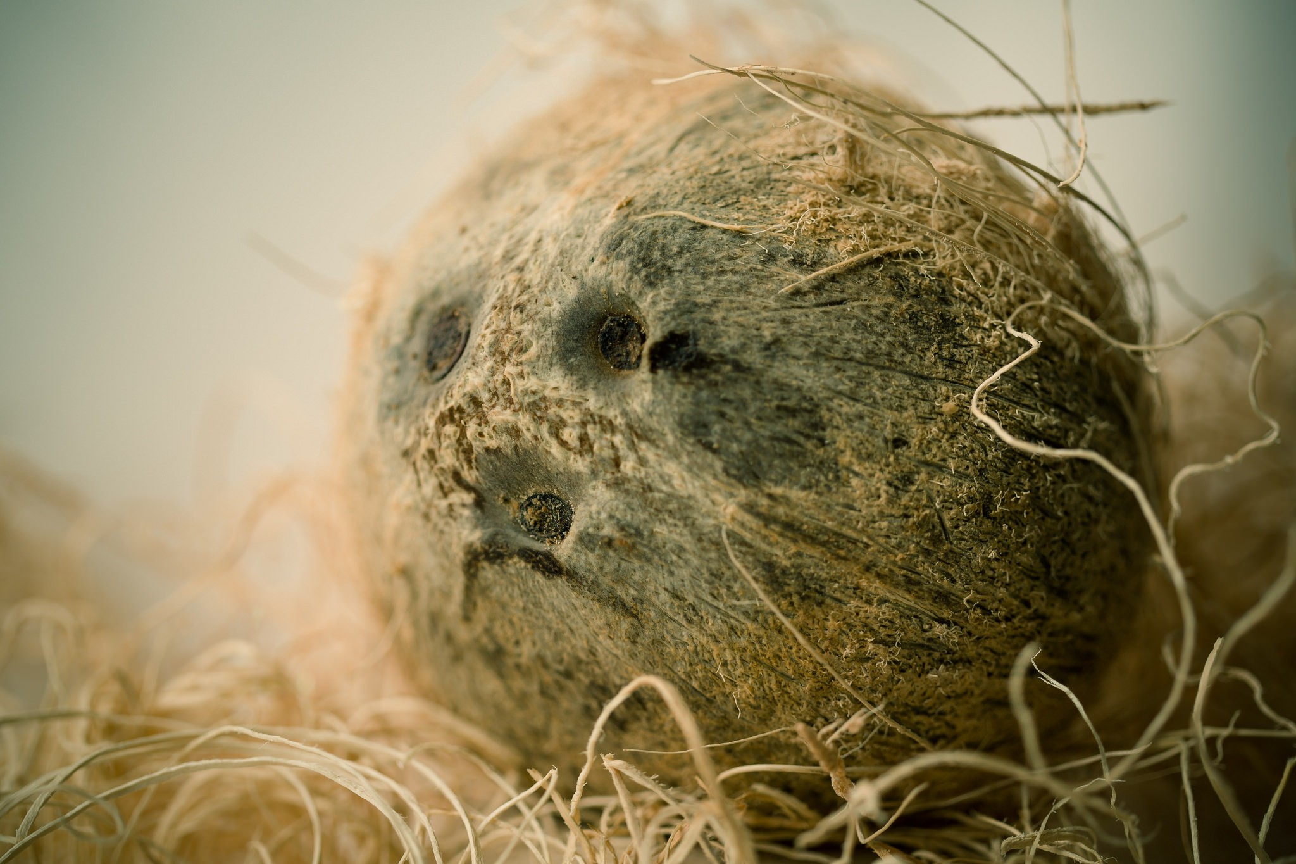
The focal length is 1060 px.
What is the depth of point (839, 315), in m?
0.143
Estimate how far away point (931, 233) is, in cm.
14.8
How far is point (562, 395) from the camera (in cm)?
14.4
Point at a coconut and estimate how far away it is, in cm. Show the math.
Position in the image: (745, 430)
Opposite edges: (350, 417), (1134, 443)
Apparent size = sqrt((1134 - 350)**2 + (443 - 417)**2) = 784 px
Physical size ~ 11.0 cm
Distance from the camera = focal length * physical size / apparent size = 1060 * 11.0 / 784 = 14.9 cm
